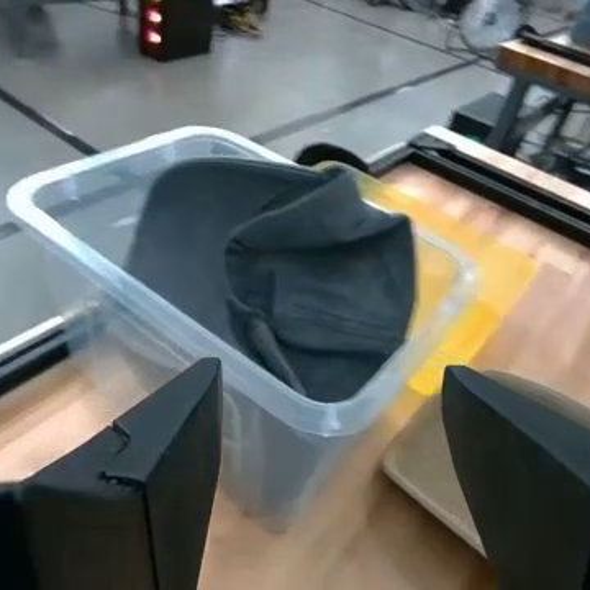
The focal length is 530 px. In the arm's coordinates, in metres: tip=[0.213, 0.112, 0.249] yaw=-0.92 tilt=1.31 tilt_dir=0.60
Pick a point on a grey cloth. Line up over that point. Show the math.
Grey cloth: pixel (266, 251)
Spot straight below the gripper: below the image
Gap right in the image ≈ -0.016 m
Gap up in the image ≈ 0.253 m
Image right, in the arm's axes = (cos(yaw), sin(yaw)) = (cos(-0.92), sin(-0.92)) = (0.606, -0.796)
Image up, in the arm's axes = (-sin(yaw), cos(yaw)) = (0.796, 0.606)
Move = gap right × image right + gap up × image up = -0.016 × (0.606, -0.796) + 0.253 × (0.796, 0.606) = (0.192, 0.166) m
Target = tip + move = (0.213, 0.112) + (0.192, 0.166) = (0.405, 0.278) m
Length of the move = √(0.192² + 0.166²) = 0.254 m
Lined up before moving (within 0.02 m)? 0.254 ≥ 0.02, so no
